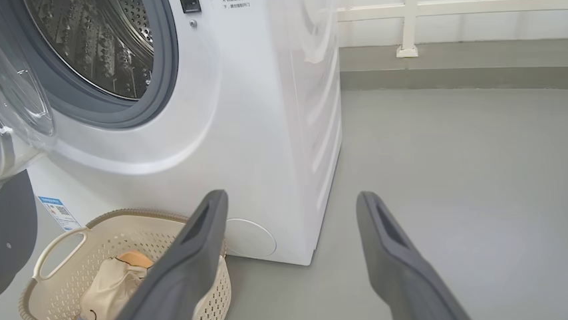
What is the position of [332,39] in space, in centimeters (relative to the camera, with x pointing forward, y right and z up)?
(68.6, 10.0, 24.8)

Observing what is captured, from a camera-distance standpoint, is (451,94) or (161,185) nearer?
(161,185)

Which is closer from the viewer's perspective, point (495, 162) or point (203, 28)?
point (203, 28)

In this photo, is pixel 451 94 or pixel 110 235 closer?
pixel 110 235

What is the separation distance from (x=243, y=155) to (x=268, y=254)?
223 millimetres

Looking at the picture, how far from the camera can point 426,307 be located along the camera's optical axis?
67mm

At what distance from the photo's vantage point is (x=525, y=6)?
3.365 ft

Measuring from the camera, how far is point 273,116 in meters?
0.409

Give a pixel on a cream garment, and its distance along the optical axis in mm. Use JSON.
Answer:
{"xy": [113, 287], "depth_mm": 488}

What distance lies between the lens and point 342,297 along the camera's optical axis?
549 millimetres

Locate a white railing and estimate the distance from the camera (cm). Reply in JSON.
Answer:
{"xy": [522, 2], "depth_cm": 102.4}

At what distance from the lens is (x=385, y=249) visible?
0.269 feet

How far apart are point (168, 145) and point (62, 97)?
0.197 m

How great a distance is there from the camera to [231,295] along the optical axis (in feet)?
1.908

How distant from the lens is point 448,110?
989mm

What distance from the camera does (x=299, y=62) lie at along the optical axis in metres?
0.449

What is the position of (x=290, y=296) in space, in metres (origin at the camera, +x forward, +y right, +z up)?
(0.565, 0.012, -0.240)

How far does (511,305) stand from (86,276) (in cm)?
71.6

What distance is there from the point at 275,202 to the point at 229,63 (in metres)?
0.219
